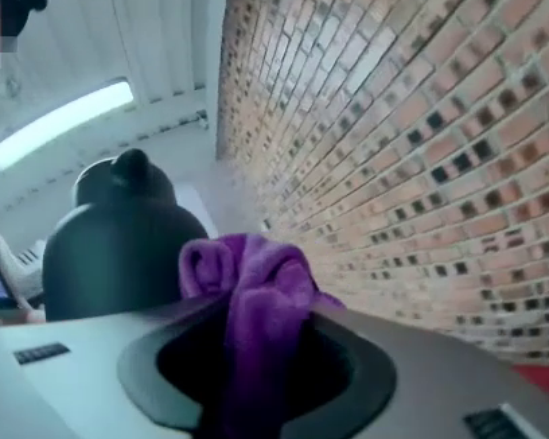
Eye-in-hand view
what depth is pixel (248, 199) at
Round it. Reply in plain English.
Its depth is about 204 cm.

From where this photo was taken, how far away is the cloth at (250, 345)? Round it. Reply in plain English. Not visible? Then just say can't see it.
Looks like 9 cm.

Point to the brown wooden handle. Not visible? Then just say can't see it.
can't see it

Guess how far pixel (182, 123) is from the lens. Round it. Reply in plain English.
Approximately 208 cm.

